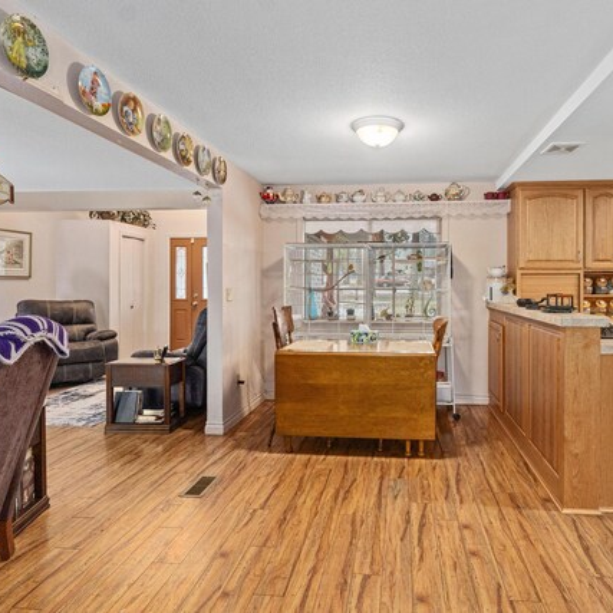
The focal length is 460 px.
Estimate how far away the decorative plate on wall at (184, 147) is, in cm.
305.7
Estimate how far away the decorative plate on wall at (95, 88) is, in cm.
216.8
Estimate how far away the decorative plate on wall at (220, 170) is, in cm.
362.8
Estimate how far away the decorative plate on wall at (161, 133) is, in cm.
277.7
